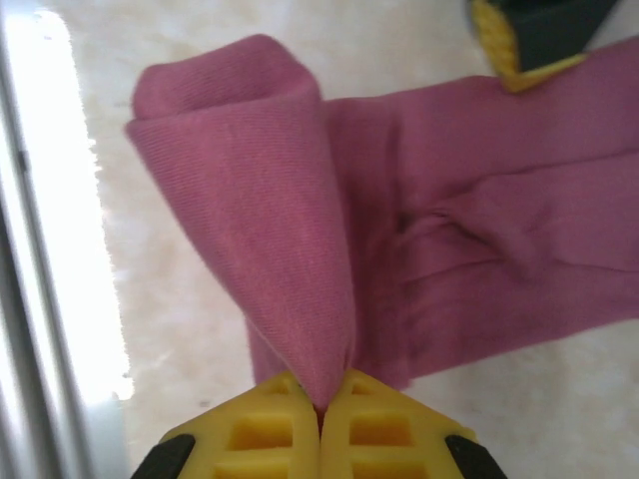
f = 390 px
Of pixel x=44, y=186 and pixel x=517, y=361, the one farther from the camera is pixel x=517, y=361.
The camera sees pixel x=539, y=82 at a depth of 23 centimetres.
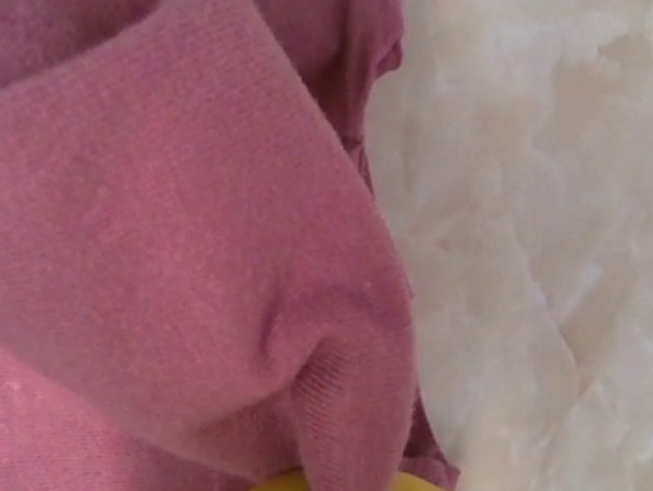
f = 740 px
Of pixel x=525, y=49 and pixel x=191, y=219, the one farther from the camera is pixel x=525, y=49.
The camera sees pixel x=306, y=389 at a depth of 8 centimetres.
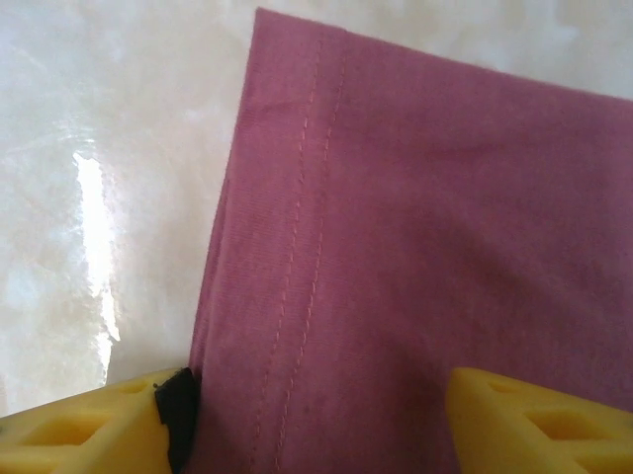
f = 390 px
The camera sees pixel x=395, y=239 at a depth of 10 centimetres.
